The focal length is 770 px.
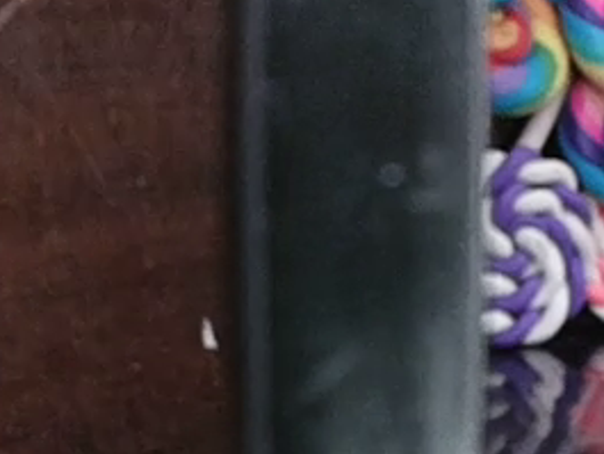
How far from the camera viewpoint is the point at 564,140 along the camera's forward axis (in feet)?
0.321

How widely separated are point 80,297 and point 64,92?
0.028 meters

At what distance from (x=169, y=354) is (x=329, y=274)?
7.7 cm

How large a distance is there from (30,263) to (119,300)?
0.046 ft

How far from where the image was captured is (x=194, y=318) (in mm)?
112

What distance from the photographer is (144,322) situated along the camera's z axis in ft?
0.353

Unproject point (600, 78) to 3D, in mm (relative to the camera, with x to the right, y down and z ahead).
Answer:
(37, -20, 92)

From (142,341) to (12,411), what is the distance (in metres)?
0.021

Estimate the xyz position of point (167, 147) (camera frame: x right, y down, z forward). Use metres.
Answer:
(-0.019, -0.012, 0.109)

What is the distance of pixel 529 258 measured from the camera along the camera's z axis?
0.306 feet

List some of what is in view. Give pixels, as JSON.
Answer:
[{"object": "bin wall", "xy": [354, 373]}]

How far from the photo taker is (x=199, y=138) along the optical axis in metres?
0.112

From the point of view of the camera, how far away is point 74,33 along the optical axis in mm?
101

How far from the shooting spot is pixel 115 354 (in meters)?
0.105

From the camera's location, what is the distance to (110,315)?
0.344ft
